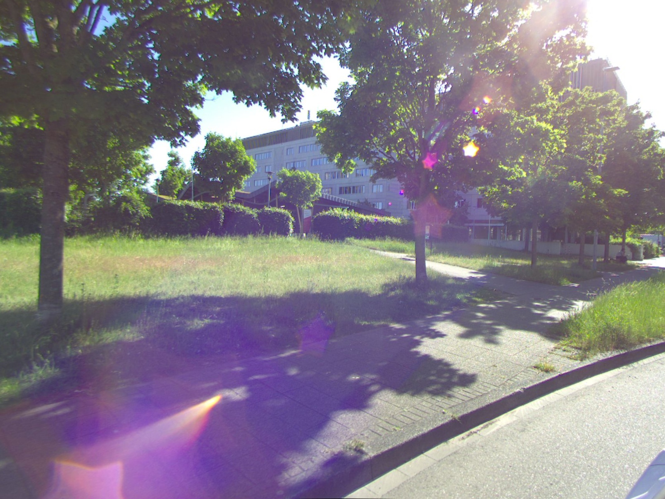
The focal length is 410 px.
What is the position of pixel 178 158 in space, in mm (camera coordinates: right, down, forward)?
(-11720, -6650, 31738)

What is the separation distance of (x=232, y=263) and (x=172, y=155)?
872 inches

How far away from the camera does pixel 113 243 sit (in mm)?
18126

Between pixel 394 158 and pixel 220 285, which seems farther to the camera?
pixel 394 158

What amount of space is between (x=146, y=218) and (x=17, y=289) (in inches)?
518

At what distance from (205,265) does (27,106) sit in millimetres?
8499

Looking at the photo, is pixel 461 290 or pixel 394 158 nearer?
pixel 461 290

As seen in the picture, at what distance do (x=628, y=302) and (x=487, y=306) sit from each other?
2.61m

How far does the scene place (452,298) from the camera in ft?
29.1

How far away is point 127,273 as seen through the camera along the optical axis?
1059cm

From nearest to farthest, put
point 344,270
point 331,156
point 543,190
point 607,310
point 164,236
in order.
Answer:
point 607,310 < point 331,156 < point 344,270 < point 543,190 < point 164,236

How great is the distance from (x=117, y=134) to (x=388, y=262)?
1122cm

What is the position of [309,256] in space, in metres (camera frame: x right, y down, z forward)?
(-0.91, 0.28, 16.69)

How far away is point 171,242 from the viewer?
20.1 meters

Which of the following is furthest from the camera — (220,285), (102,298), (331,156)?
(331,156)

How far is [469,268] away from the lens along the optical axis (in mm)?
17021

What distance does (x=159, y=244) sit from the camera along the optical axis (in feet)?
62.9

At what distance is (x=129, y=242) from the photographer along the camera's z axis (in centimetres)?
1843

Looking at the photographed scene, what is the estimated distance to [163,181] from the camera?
31022mm

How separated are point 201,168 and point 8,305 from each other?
70.9 ft

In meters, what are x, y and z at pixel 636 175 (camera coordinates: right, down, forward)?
(16.45, -3.86, 21.75)

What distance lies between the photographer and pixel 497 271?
53.5ft

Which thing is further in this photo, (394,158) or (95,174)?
(95,174)
